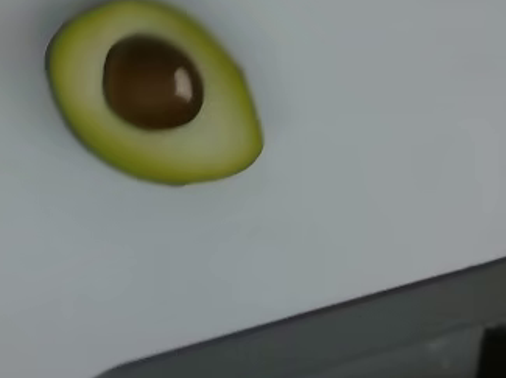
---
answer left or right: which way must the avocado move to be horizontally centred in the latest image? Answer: right
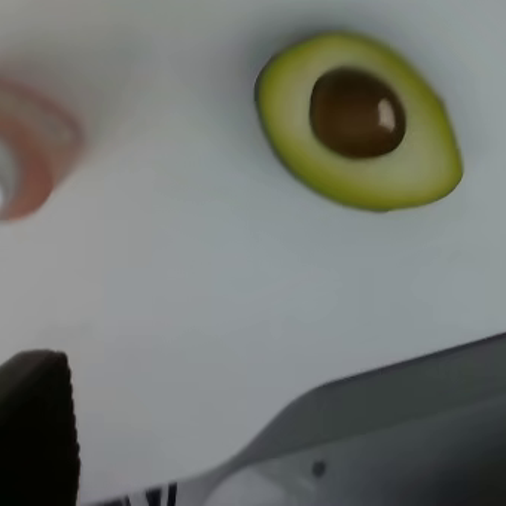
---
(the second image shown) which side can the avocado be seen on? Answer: right
